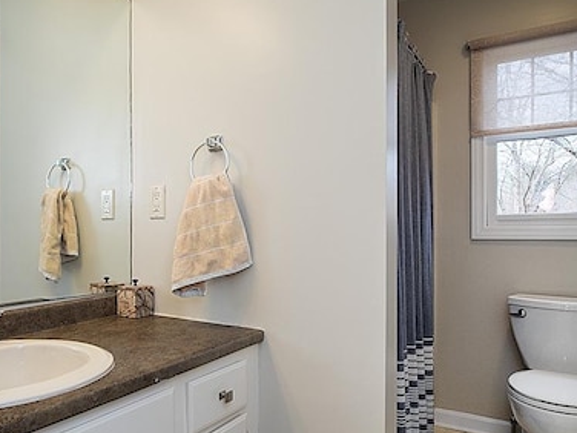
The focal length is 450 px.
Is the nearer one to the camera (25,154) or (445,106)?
(25,154)

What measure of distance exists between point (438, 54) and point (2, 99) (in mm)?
2393

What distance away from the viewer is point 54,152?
146cm

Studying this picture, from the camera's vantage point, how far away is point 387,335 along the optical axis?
4.26ft

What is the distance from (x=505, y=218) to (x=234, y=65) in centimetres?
185

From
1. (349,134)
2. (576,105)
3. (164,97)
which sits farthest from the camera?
(576,105)

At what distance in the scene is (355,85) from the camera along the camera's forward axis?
4.37ft

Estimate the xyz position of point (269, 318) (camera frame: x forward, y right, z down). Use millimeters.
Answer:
(1434, -70, 327)

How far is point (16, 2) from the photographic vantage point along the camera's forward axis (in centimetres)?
132

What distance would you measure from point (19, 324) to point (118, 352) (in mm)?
386

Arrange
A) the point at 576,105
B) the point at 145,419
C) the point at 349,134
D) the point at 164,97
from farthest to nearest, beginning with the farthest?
the point at 576,105, the point at 164,97, the point at 349,134, the point at 145,419

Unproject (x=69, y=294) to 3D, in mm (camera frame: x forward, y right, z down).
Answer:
(1469, -775, 275)

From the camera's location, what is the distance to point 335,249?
135 centimetres

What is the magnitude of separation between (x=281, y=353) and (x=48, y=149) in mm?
1045

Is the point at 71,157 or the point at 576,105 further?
the point at 576,105

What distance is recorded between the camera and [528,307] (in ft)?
8.03

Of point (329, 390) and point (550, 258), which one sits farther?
point (550, 258)

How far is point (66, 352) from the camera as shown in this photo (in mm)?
1101

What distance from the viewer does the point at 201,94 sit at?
1543 millimetres

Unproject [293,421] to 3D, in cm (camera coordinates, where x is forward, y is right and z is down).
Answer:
(139, 1, 63)

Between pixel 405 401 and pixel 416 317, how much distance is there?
37 cm

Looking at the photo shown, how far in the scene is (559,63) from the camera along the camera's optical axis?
2584mm

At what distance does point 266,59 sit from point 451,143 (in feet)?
5.45
